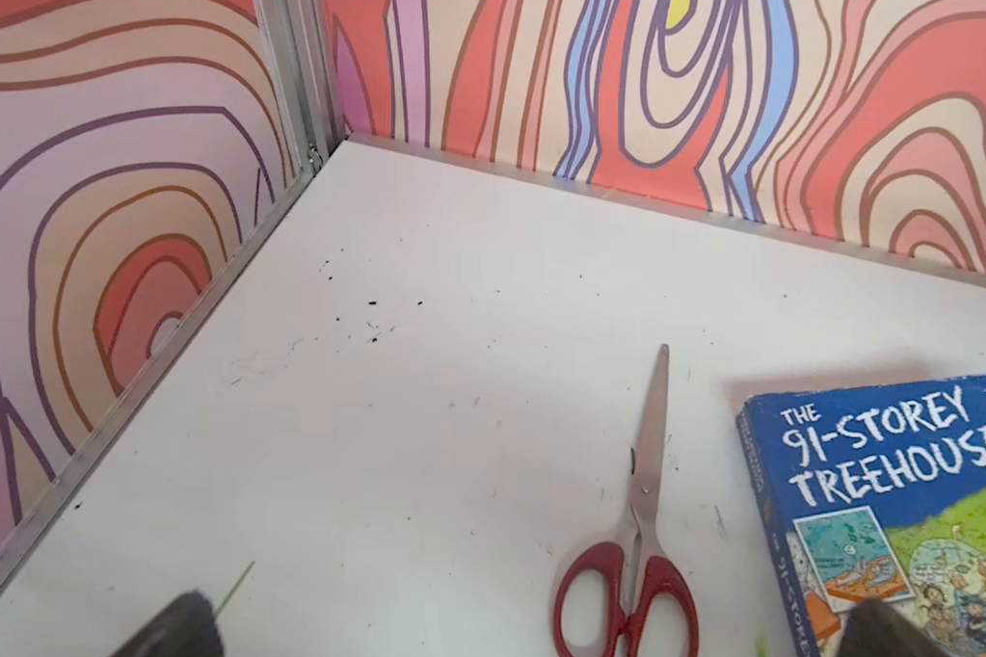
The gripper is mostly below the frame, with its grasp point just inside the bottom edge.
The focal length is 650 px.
What's the distance between the gripper's fingertips and the book near [913, 506]? Roughly is fine. 28 centimeters
